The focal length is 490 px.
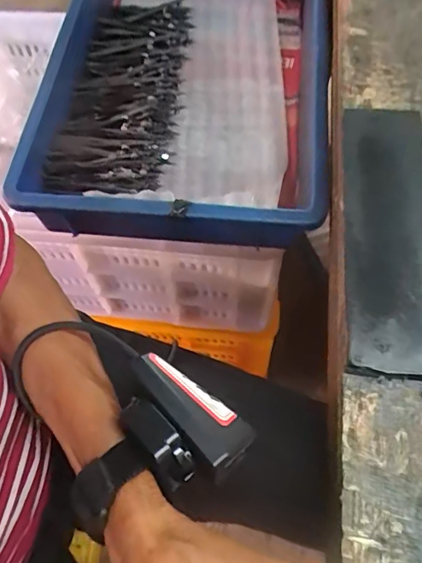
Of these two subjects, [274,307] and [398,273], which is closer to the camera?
[398,273]

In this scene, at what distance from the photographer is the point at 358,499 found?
0.936ft

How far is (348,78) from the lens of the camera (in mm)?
424

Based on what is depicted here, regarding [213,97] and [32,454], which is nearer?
[32,454]

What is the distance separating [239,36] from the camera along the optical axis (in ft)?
1.97

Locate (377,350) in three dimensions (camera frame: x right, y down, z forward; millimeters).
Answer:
(102, 42, 310)

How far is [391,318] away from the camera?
1.045 feet

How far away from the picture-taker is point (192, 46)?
57.6cm

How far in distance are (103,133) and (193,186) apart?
106 mm

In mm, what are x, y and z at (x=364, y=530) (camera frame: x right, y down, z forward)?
(84, 136, 278)

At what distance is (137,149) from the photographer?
0.48m

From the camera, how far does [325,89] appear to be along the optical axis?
45.7cm

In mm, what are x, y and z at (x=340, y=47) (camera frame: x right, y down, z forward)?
(115, -208, 439)

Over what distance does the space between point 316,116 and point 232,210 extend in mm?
147

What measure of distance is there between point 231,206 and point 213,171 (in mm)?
96

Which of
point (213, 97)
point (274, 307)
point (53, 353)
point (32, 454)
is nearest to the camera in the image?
point (53, 353)

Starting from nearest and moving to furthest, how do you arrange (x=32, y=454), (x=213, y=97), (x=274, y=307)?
1. (x=32, y=454)
2. (x=213, y=97)
3. (x=274, y=307)

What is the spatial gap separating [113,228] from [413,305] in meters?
0.27

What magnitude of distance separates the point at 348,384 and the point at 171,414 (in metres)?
0.13

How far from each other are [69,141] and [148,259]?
158 millimetres

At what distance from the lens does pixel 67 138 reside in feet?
1.62

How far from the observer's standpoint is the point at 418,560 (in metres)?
0.27

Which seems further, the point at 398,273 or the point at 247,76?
the point at 247,76
